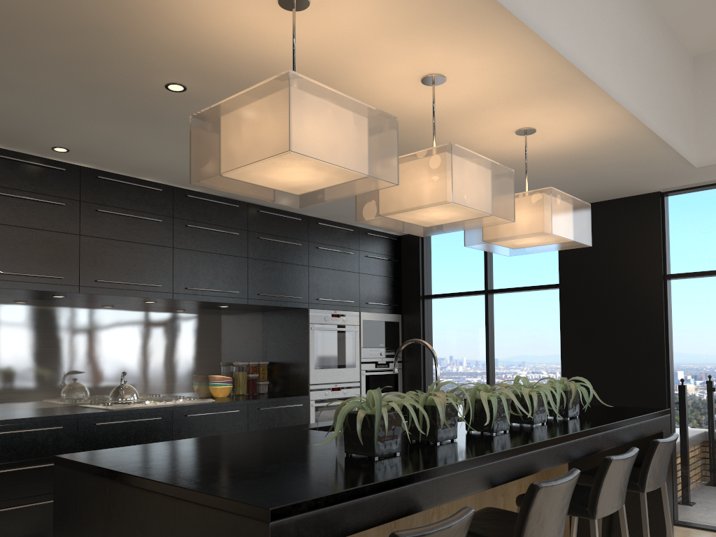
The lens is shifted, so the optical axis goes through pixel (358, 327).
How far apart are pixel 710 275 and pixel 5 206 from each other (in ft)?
16.8

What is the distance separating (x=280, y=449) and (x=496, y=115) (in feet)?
7.42

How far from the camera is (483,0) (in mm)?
2311

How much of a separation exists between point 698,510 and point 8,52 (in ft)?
18.0

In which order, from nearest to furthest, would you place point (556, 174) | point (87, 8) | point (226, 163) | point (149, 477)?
point (149, 477)
point (226, 163)
point (87, 8)
point (556, 174)

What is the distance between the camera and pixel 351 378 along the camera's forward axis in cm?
620

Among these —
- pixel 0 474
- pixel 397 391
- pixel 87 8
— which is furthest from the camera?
pixel 397 391

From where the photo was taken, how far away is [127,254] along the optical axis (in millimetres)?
4466

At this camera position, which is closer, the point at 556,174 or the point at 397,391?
the point at 556,174

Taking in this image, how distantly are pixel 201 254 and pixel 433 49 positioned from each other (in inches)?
111

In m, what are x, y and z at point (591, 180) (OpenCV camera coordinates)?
(1.80, -1.14, 4.75)

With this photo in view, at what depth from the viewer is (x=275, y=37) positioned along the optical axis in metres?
2.57

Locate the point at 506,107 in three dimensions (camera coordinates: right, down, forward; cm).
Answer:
(80, -119, 332)

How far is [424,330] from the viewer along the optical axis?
6.72 metres

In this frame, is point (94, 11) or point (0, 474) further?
point (0, 474)

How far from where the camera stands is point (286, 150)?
190 cm

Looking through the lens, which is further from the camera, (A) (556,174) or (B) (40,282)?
(A) (556,174)

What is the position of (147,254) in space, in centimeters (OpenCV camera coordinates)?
(-156, -55, 459)

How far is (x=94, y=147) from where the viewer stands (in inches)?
154

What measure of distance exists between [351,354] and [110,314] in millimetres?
2307

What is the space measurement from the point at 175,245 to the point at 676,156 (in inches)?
144

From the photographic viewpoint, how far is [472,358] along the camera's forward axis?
6.37 meters

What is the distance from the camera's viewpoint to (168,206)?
15.5 ft
